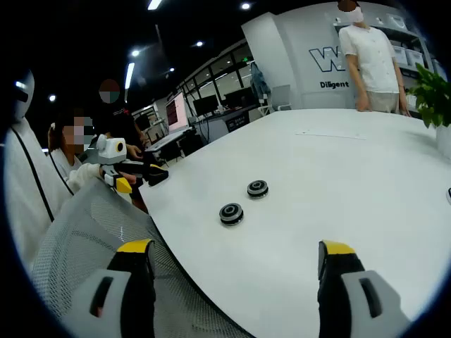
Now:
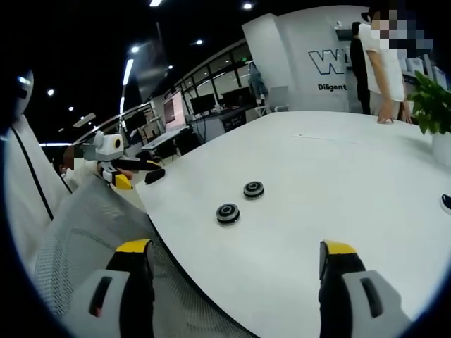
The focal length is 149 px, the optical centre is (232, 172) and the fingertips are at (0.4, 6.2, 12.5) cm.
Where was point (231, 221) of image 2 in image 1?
[235, 221]
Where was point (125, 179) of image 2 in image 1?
[125, 183]
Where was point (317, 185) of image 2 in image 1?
[322, 183]
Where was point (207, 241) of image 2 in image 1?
[210, 243]
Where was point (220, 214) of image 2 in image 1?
[223, 214]
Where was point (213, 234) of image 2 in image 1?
[216, 235]
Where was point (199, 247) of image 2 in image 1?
[201, 249]
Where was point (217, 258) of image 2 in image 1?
[220, 260]
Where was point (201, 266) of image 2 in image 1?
[204, 268]
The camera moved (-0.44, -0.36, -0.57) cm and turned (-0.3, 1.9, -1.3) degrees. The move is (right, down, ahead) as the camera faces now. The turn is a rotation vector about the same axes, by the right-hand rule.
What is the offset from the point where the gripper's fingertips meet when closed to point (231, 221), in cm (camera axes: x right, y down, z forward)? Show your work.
In image 1: (235, 221)
Lens distortion: small
With the camera's turn undone = (235, 221) rotated by (0.3, -1.9, 1.3) degrees = (229, 220)
Disparity in x = 229 - 231 = -2 px, too small to triangulate
Depth ~ 25.3 cm
Right of the camera ~ -0.1 cm
Down from the camera ~ 8.5 cm
Offset = (right, down, depth) - fingertips = (-0.1, 8.5, 25.3) - (0.4, 6.2, 12.5) = (-0.5, 2.3, 12.8) cm
Is that point where the fingertips would close? no
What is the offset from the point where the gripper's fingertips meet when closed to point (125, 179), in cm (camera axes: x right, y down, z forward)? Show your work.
In image 1: (125, 183)
Lens distortion: too large to triangulate
Depth ~ 24.3 cm
Right of the camera ~ -21.5 cm
Down from the camera ~ 1.4 cm
Offset = (right, down, depth) - fingertips = (-21.5, 1.4, 24.3) - (0.4, 6.2, 12.5) = (-21.9, -4.8, 11.8) cm
Is that point where the fingertips would close? no
